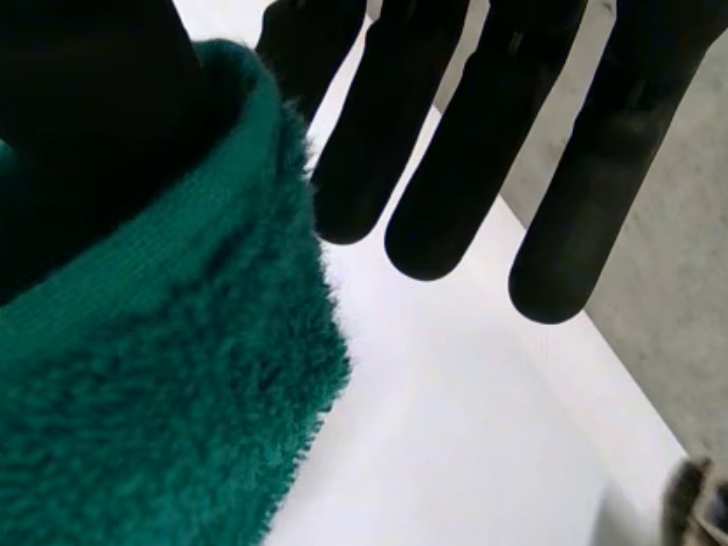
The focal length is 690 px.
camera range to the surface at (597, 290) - 63.3 cm.
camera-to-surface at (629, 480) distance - 48.3 cm.
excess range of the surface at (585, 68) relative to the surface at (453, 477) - 25.8 cm.
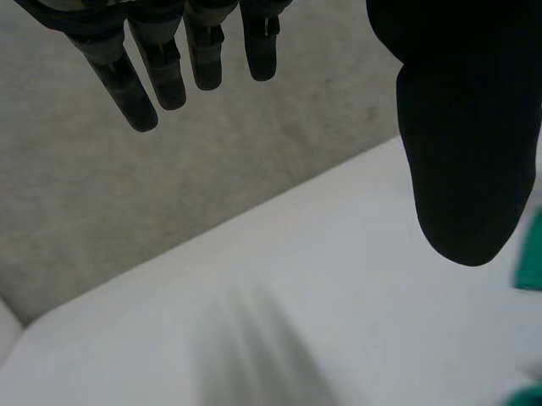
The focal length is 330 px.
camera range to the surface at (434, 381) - 22.1 cm.
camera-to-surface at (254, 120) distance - 63.2 cm.
